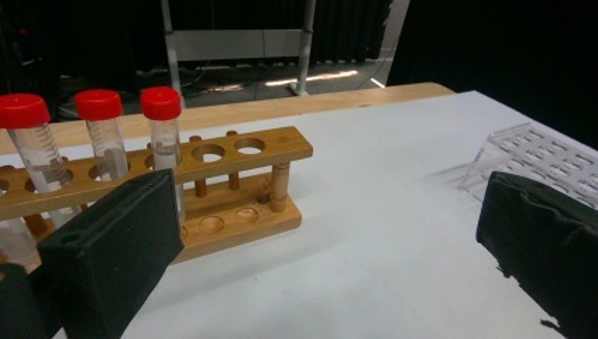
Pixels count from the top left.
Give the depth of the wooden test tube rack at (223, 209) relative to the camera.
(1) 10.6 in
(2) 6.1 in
1
